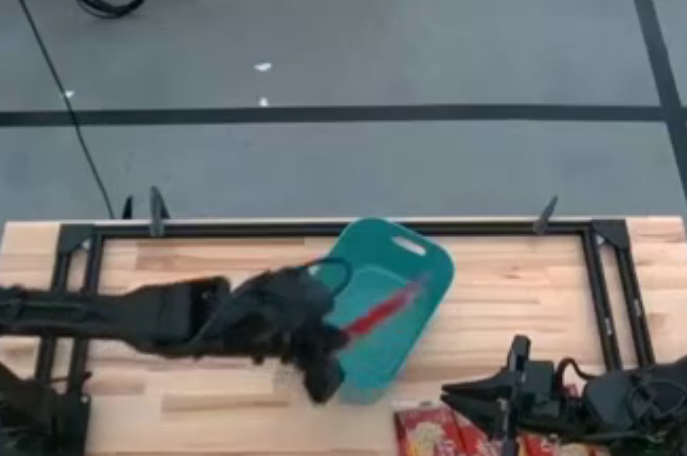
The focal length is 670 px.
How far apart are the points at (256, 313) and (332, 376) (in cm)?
13.1
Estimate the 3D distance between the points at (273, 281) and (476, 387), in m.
0.290
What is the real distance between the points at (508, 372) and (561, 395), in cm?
6.7
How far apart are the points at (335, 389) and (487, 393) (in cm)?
19.3
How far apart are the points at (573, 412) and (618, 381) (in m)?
0.080
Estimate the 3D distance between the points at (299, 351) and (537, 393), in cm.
28.0
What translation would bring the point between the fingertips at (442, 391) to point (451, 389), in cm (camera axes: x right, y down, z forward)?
1.1, -0.2, 0.3
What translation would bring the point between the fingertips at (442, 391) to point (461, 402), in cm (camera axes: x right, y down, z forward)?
2.0, 1.1, -2.0
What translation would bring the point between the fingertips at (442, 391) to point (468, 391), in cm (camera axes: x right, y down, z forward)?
3.2, 0.0, 0.2
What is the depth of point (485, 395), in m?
0.836
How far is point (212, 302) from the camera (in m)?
0.718
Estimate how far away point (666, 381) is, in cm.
77.9
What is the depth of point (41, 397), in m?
0.901
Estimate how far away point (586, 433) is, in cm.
78.0
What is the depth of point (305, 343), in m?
0.811
